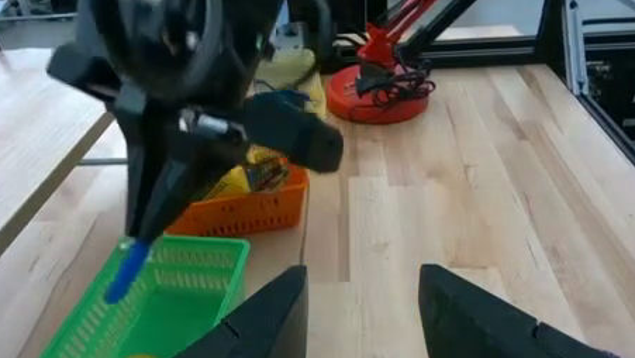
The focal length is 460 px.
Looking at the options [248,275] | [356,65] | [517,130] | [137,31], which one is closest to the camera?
[137,31]

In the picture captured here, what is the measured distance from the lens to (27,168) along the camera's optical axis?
32.0 cm

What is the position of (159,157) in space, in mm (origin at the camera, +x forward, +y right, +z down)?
(283, -97, -13)

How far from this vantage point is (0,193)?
296 mm

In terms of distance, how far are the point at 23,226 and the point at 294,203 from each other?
0.751 ft

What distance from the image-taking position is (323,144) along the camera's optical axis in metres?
0.250

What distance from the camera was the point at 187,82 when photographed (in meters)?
0.240

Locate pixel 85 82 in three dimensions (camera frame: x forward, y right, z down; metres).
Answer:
(0.287, -0.144, -0.060)

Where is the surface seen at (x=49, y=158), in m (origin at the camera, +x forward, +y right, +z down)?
(0.328, -0.191, -0.014)

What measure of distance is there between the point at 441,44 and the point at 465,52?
0.049m

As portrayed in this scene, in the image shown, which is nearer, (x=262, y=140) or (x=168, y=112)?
(x=262, y=140)

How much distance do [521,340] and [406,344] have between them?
11.87 inches

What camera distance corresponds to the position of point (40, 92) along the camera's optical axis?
42.4 centimetres

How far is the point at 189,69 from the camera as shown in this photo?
235mm

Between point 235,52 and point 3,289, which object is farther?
point 3,289

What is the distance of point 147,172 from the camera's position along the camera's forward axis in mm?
279

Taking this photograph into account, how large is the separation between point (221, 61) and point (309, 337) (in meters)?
0.222

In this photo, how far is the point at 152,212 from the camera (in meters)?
0.272

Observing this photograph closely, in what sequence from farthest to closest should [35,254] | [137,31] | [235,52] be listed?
[35,254] → [235,52] → [137,31]

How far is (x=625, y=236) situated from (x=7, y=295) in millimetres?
580

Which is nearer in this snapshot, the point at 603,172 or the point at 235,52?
the point at 235,52

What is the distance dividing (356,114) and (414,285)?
0.281 meters

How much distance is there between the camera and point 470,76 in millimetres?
714
